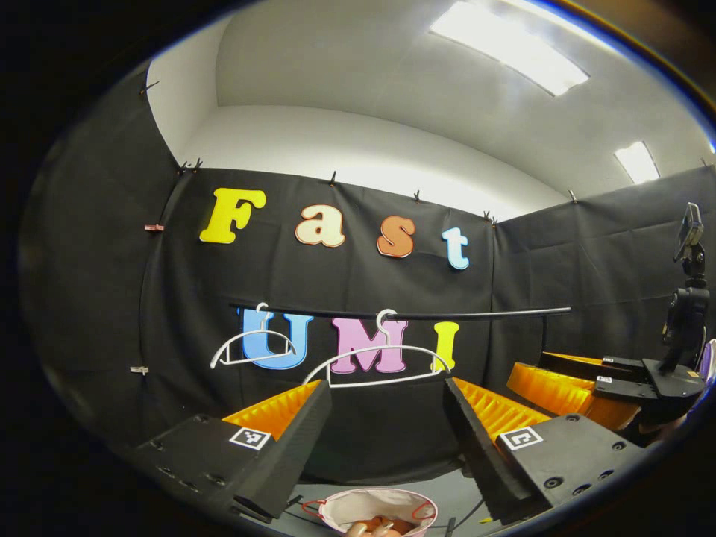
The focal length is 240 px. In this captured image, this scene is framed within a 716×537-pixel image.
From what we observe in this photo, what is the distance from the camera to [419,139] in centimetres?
208.6

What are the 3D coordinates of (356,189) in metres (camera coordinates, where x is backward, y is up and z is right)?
(-1.285, 0.505, -0.015)

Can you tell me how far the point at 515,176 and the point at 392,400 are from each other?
2875 millimetres

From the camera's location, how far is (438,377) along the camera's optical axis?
1016mm

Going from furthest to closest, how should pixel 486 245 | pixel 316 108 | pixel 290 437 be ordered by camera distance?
pixel 316 108
pixel 486 245
pixel 290 437

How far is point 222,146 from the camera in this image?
1.581m

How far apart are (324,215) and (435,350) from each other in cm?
94.9

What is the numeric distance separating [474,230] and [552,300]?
71.0cm

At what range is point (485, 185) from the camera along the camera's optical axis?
6.553ft

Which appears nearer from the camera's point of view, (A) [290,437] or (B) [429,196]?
(A) [290,437]

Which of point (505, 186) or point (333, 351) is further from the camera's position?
point (505, 186)

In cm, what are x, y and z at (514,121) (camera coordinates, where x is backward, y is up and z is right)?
(-156.0, 170.7, 150.2)

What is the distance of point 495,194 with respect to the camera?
6.488 feet

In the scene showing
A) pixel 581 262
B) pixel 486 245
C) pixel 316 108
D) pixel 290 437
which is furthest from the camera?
pixel 316 108

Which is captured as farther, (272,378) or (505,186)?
(505,186)

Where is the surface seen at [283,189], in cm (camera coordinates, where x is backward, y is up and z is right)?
(-117.4, 47.9, -41.1)

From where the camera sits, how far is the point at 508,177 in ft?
7.015

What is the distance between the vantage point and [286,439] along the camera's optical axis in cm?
8.2

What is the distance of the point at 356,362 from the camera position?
38.61 inches

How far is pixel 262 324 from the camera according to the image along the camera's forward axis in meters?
0.916

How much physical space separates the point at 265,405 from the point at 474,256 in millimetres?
1404

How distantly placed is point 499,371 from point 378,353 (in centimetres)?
70.6

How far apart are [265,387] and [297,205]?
98.9cm
